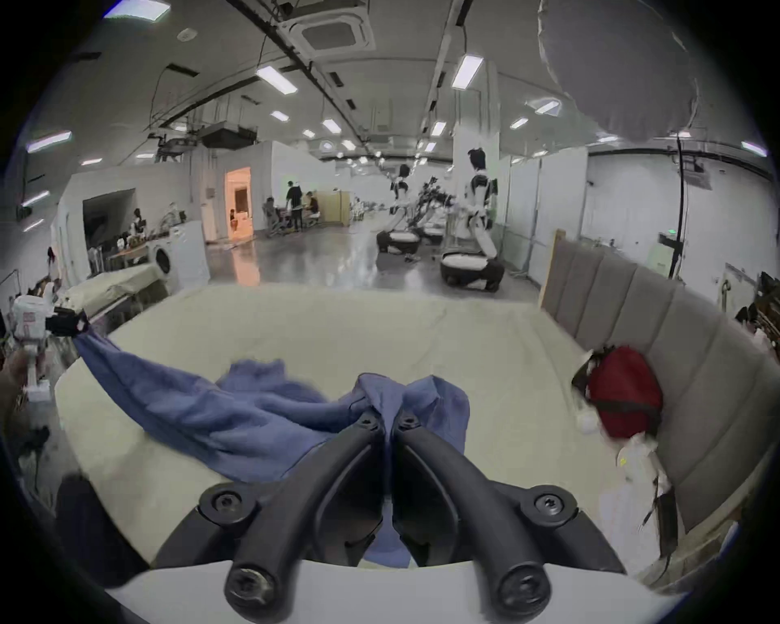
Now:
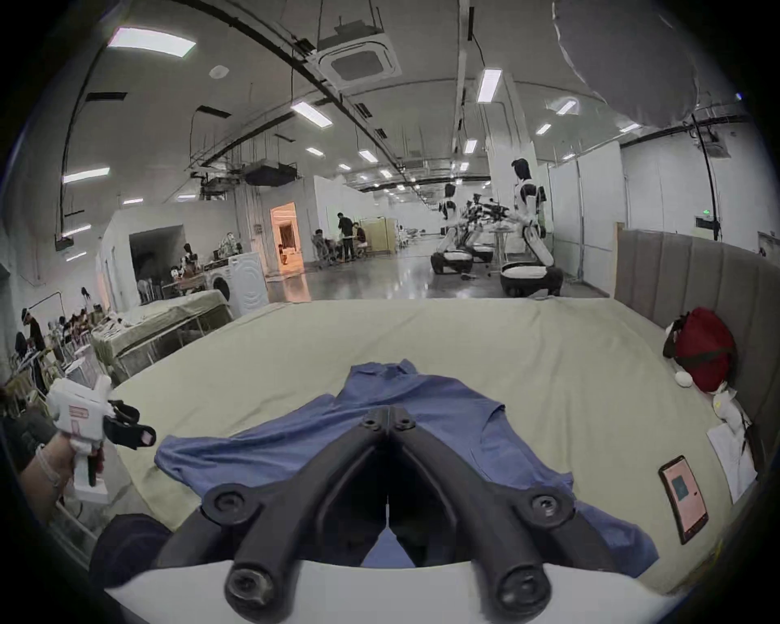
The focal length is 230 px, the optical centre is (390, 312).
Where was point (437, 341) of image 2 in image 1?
[319, 341]
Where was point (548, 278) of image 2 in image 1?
[489, 270]
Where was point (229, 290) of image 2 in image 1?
[169, 263]
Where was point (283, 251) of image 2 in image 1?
[235, 216]
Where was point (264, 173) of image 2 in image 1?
[222, 136]
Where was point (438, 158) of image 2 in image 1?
[406, 135]
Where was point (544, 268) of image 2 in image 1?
[485, 260]
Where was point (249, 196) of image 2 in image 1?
[205, 158]
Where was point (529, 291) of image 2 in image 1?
[466, 280]
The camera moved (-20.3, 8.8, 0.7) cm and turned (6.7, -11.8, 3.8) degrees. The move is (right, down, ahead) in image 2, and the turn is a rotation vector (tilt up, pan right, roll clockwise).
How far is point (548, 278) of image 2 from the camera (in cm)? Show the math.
Match in image 1: (489, 270)
Lens distortion: too large to triangulate
Estimated depth: about 201.7 cm
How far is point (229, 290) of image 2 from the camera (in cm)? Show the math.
Match in image 1: (169, 263)
Lens distortion: too large to triangulate
Estimated depth: about 233.5 cm
